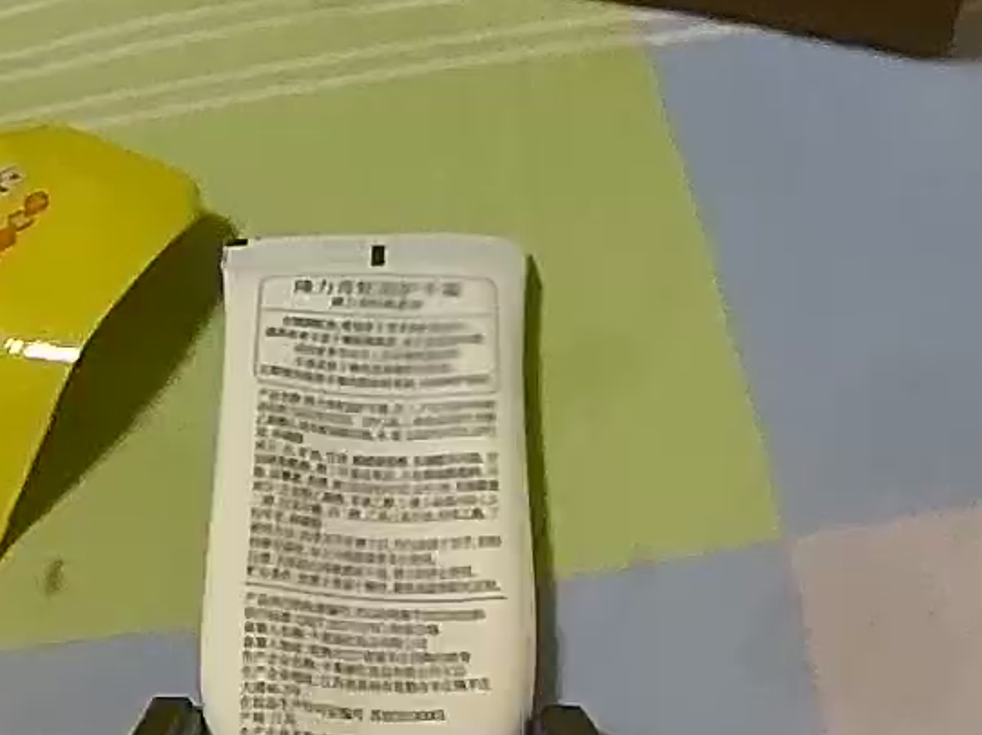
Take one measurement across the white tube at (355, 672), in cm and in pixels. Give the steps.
True size ≈ 3.7 cm
Opposite edges: (202, 672), (531, 672)
Size in the image = 531 − 202 = 329 px
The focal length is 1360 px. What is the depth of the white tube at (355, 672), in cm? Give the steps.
Distance from the camera = focal length × true size / size in the image = 1360 × 3.7 / 329 = 15.3 cm
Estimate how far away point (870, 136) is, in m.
0.216
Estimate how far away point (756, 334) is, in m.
0.200
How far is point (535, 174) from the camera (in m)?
0.221
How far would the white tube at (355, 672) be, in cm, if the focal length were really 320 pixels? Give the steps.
Distance from the camera = focal length × true size / size in the image = 320 × 3.7 / 329 = 3.6 cm
